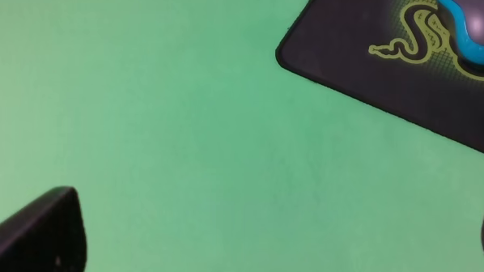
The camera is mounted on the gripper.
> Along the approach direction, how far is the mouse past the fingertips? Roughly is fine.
29 centimetres
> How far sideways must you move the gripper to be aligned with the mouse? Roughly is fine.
17 centimetres to the right
